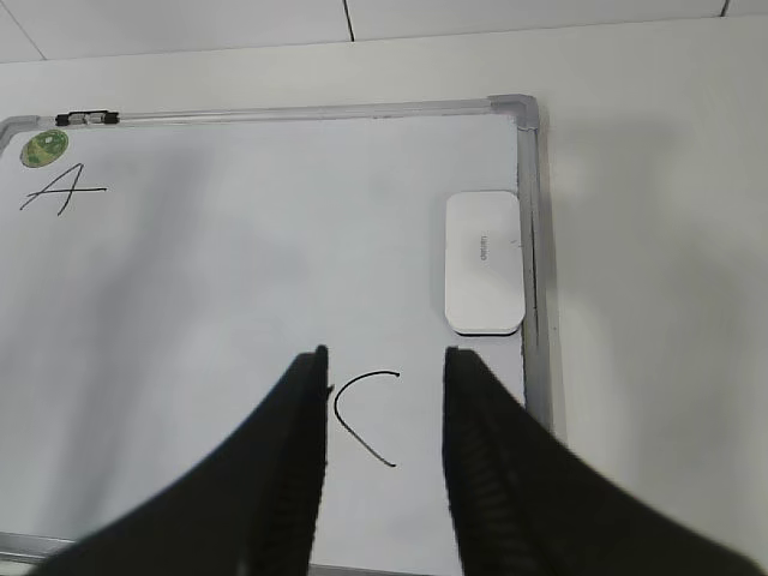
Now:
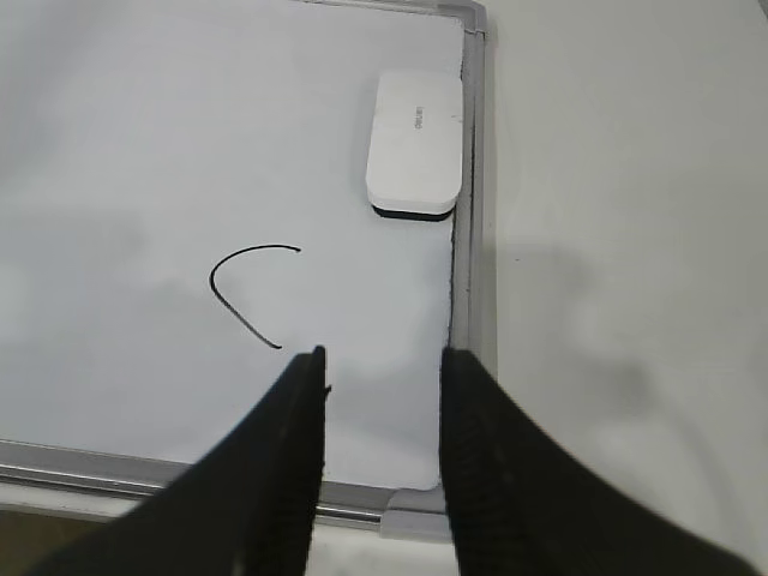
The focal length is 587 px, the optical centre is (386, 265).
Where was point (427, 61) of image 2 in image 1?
[487, 168]
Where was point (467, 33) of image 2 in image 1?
[520, 130]
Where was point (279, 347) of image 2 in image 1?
[393, 465]
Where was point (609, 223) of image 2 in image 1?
[660, 320]
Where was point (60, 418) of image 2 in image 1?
hidden
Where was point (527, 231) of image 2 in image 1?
[586, 334]
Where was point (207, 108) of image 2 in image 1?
[309, 244]
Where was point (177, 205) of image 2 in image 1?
[299, 341]
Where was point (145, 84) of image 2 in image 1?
[258, 226]
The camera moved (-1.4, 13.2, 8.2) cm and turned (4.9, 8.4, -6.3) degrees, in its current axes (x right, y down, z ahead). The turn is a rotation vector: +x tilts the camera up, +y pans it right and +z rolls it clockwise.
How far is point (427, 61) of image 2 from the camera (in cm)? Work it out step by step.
Match in image 1: (487, 168)
Lens distortion: small
With the camera's turn undone = (487, 168) rotated by (-4.9, -8.4, 6.3) degrees = (407, 227)
Parallax in y = 227 - 61 = 166 px
Pixels from centre = 227 - 265 = -38 px
Depth = (focal length · move down - pixels from centre · move ahead) / parallax = (587 · 13.2 - (-38) · 8.2) / 166 = (7748.4 - (-311.6)) / 166 = 8060 / 166 = 48.6 cm
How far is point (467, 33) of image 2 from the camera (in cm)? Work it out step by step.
Match in image 1: (520, 130)
Lens distortion: small
With the camera's turn undone = (520, 130) rotated by (-4.9, -8.4, 6.3) degrees = (441, 195)
Parallax in y = 195 - 33 = 162 px
Pixels from centre = 195 - 265 = -70 px
Depth = (focal length · move down - pixels from centre · move ahead) / parallax = (587 · 13.2 - (-70) · 8.2) / 162 = (7748.4 - (-574)) / 162 = 8322.4 / 162 = 51.4 cm
